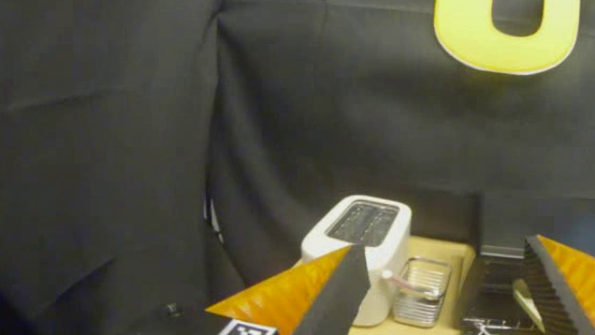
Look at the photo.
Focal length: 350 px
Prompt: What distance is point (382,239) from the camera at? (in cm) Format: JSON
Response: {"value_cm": 50.7}

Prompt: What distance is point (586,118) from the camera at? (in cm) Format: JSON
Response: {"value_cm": 52.0}

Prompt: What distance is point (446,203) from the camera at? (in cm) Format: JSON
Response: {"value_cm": 75.0}

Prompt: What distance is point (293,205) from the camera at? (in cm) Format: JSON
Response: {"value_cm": 93.6}

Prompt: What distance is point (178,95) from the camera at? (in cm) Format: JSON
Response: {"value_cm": 72.7}

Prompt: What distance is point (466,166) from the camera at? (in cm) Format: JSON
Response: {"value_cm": 68.8}

